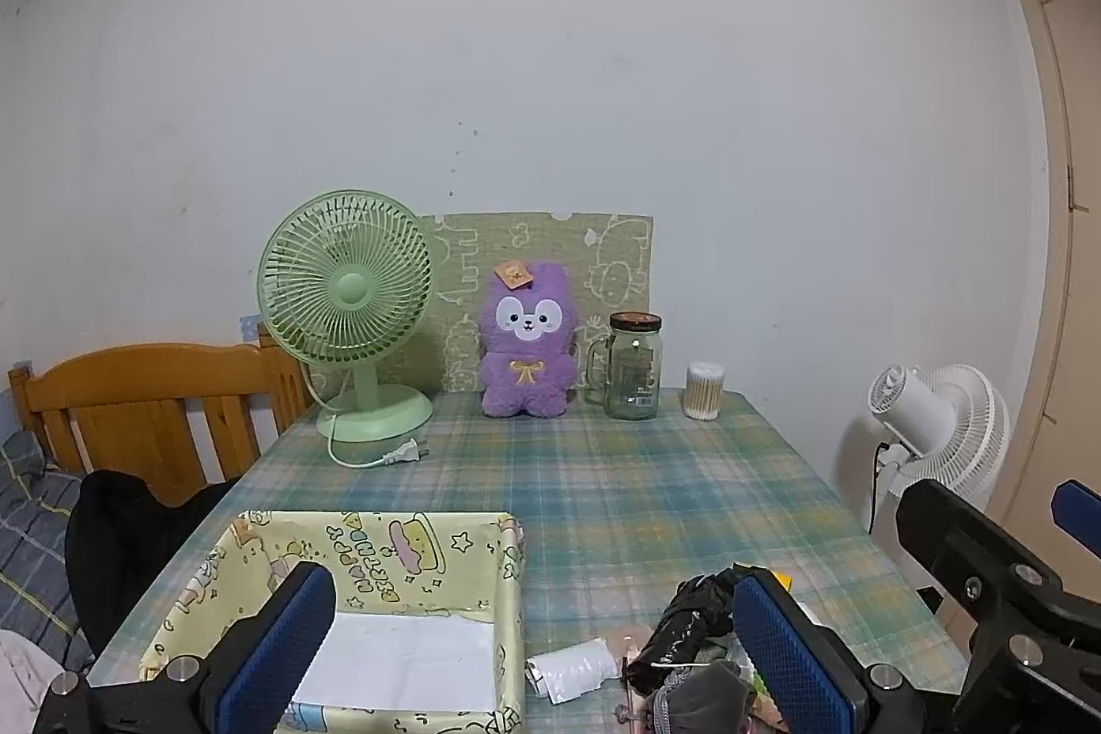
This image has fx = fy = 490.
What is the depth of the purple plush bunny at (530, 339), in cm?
68.3
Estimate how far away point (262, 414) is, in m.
0.781
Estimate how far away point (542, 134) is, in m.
0.618
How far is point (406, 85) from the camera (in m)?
0.574
